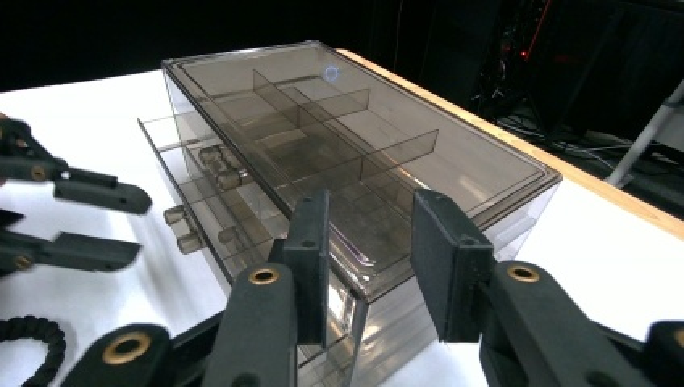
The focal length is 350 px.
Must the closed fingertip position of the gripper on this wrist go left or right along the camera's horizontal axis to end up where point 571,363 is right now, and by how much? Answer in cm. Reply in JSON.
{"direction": "right", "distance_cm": 2.2}

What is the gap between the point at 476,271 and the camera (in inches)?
2.84

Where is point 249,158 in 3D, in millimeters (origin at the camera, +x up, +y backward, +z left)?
(17, -169, 44)

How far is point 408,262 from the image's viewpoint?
0.123 metres

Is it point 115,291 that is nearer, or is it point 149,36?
point 115,291

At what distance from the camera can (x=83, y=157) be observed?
1.057 feet

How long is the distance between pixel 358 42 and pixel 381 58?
0.181 meters

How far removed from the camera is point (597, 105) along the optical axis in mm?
1768

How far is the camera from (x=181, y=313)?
214 millimetres

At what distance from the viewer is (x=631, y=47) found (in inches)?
62.96

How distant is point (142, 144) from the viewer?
345 millimetres

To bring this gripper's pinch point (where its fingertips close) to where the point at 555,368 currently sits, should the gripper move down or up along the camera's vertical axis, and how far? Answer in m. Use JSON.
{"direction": "down", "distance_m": 0.017}

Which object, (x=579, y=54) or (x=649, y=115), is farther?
(x=649, y=115)

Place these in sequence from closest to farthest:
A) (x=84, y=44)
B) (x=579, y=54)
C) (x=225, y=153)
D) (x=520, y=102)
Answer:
(x=225, y=153) → (x=84, y=44) → (x=579, y=54) → (x=520, y=102)

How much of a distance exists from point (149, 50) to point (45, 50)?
201 millimetres

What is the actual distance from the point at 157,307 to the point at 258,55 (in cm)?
19.9

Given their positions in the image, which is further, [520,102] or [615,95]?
[520,102]

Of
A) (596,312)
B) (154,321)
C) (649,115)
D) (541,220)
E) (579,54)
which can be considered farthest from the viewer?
(649,115)

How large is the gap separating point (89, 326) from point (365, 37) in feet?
4.899

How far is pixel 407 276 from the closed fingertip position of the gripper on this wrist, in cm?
2.8

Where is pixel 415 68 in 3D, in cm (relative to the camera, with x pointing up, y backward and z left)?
(63.2, -177.3, -37.5)

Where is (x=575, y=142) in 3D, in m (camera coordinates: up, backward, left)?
(0.258, -1.779, -1.194)

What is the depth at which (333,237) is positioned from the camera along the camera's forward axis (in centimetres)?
11.8

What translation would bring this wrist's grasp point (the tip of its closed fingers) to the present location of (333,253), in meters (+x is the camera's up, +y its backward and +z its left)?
(-0.015, -0.013, 0.012)

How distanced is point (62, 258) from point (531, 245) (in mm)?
314

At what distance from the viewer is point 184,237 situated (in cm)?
19.4

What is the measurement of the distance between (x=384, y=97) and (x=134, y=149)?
0.247 meters
